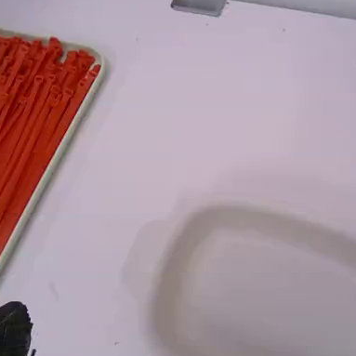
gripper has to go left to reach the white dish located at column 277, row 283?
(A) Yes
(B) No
B
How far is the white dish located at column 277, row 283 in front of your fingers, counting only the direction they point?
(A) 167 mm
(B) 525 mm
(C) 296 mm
A
